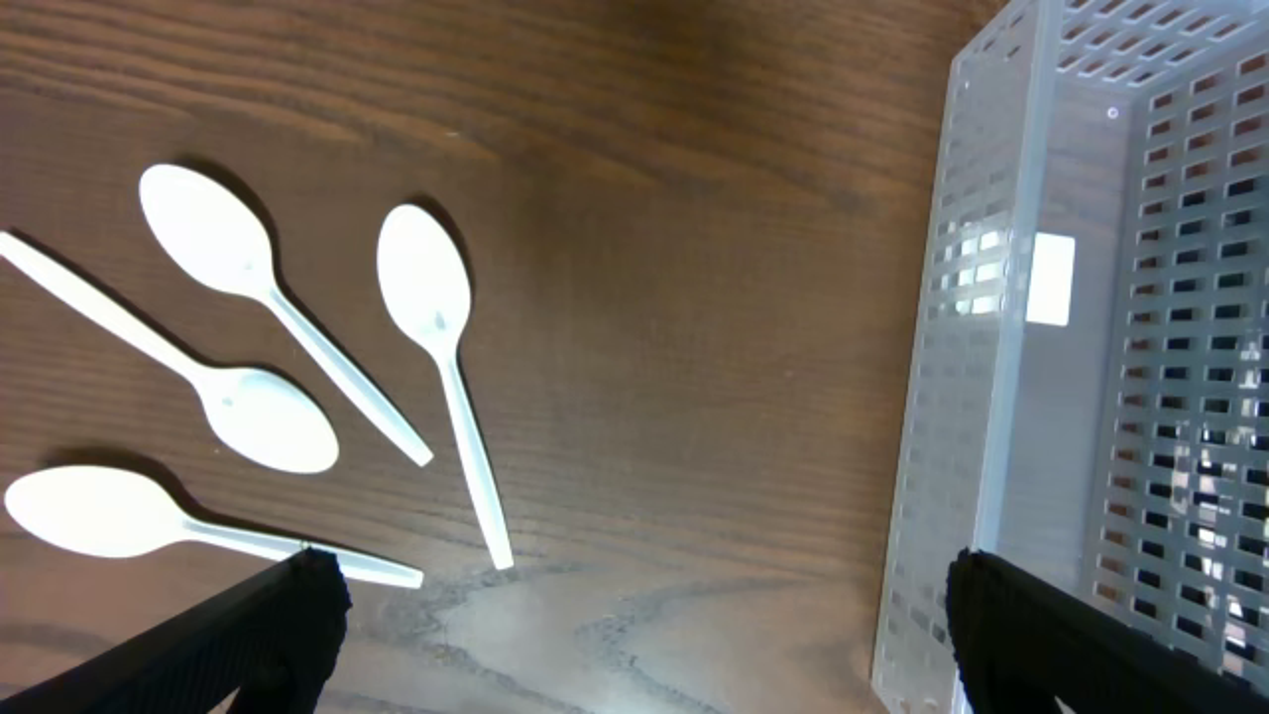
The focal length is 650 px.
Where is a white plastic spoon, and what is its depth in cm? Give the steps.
Pixel: (209, 231)
Opposite edges: (147, 170), (431, 454)
Size in pixels = sqrt((431 - 147)^2 + (454 - 170)^2) = 402 px
Real size: about 17.3 cm
Distance from the camera = focal length * real size / size in pixels = 650 * 17.3 / 402 = 28.0 cm
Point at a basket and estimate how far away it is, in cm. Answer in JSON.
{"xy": [1085, 449], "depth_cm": 32.5}
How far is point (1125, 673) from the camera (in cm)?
6.0
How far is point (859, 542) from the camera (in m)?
0.32
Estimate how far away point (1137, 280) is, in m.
0.32
